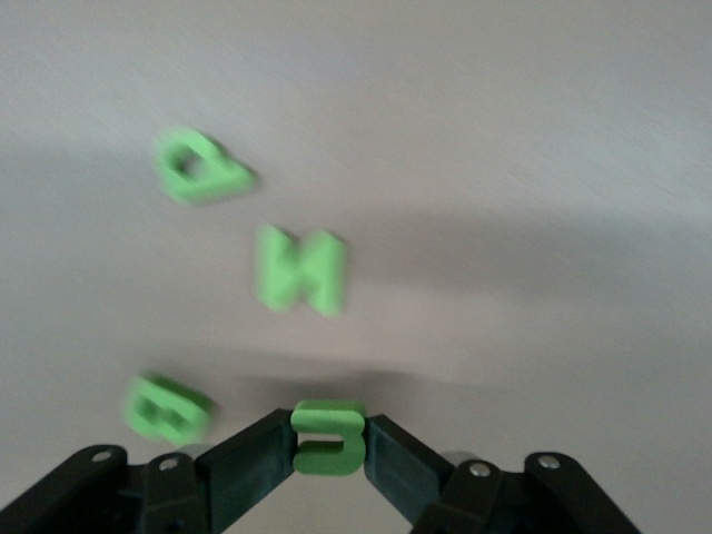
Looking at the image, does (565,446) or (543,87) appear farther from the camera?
(565,446)

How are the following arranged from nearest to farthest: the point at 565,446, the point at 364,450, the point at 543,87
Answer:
the point at 364,450
the point at 543,87
the point at 565,446

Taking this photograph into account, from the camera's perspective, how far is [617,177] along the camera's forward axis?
166mm

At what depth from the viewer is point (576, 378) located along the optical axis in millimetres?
181

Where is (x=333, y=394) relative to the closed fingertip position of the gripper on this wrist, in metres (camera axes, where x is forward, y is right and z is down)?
(0.021, -0.001, -0.010)

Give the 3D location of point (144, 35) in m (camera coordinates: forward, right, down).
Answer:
(0.161, -0.081, -0.089)

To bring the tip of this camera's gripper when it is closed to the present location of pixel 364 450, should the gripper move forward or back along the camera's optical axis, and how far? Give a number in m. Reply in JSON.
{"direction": "back", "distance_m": 0.025}

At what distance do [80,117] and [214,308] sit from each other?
3.58 inches

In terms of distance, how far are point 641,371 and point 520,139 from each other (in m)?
0.110

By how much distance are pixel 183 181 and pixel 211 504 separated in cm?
11.9

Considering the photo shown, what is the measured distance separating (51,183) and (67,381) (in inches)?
3.36

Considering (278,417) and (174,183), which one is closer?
(278,417)

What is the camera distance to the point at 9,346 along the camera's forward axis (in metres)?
0.185

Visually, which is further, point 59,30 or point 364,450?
point 59,30

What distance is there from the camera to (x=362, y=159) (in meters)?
0.167

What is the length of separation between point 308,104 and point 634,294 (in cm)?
15.0

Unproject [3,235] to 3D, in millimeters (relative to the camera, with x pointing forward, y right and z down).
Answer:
(176, -147, -15)

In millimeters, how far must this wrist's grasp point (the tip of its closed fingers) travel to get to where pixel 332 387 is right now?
24

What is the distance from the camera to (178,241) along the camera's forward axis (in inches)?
6.90

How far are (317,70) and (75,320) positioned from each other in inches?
5.70

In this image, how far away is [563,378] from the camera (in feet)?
0.594

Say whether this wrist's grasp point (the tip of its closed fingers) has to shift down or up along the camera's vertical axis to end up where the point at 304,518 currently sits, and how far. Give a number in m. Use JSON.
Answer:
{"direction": "down", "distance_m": 0.051}

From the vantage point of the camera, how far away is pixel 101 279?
0.587ft

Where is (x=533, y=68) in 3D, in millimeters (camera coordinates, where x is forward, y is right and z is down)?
(159, 65, -76)

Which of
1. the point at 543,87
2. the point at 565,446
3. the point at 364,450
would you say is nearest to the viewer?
the point at 364,450

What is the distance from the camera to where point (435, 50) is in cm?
15.9

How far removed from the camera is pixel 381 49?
16.0 cm
